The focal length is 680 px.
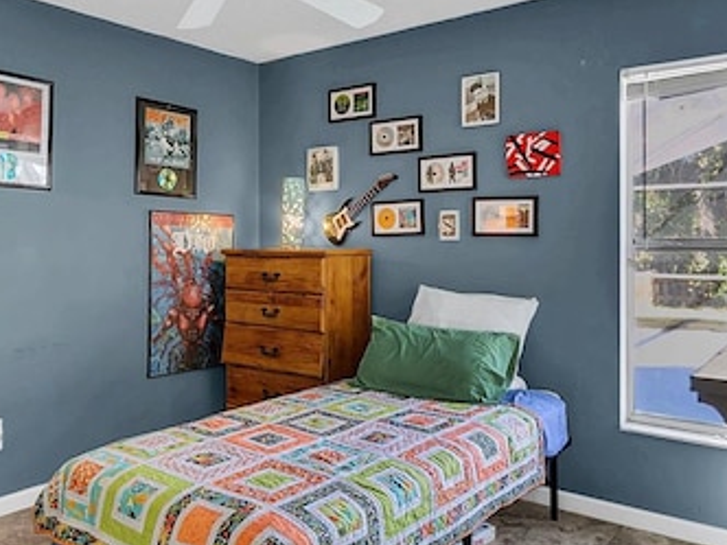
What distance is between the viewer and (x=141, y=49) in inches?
153

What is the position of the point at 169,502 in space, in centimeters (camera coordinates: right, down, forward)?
(-58, 68, 199)

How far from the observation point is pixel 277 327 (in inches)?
153

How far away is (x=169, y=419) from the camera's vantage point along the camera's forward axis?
4.12 metres

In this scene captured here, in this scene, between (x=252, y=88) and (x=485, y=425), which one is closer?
(x=485, y=425)

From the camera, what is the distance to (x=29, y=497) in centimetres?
345

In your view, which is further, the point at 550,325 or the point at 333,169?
the point at 333,169

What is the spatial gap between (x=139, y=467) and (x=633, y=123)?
2708 mm

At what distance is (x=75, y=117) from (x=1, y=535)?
6.95ft

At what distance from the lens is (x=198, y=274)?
425cm

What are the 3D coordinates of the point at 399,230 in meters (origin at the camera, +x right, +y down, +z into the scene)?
(0.21, -0.25, 4.06)

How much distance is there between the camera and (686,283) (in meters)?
3.24

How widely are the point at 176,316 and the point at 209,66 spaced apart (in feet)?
5.33

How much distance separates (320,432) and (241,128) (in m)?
2.58

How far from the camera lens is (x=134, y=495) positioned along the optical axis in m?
2.06

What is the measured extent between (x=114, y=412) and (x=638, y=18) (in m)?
3.43

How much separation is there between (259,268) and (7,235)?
1359mm

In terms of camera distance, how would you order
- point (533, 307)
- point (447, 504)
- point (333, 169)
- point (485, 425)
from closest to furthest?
1. point (447, 504)
2. point (485, 425)
3. point (533, 307)
4. point (333, 169)

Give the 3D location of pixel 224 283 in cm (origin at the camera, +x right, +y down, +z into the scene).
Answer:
(-92, 7, 439)

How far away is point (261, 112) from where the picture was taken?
4.68 meters

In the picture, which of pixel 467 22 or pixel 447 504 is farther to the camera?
pixel 467 22

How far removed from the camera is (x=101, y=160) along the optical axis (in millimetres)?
3694

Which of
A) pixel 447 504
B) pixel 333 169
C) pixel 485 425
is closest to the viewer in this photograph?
pixel 447 504
